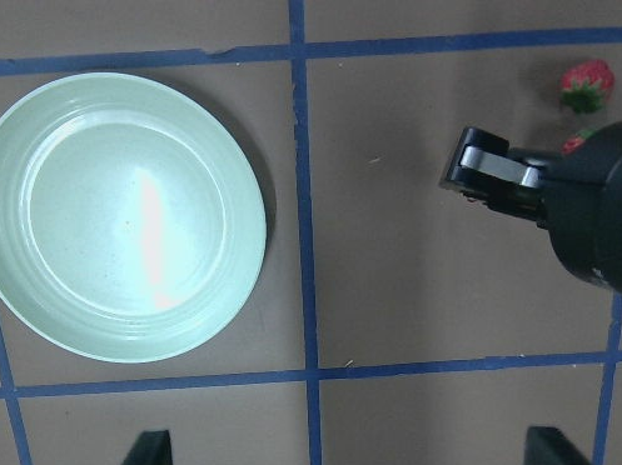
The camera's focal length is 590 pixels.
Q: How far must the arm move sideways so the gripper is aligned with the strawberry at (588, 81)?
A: right: 16.3 cm
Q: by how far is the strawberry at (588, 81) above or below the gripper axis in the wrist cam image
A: up: 12.9 cm
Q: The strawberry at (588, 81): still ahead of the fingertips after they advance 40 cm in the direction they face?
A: no
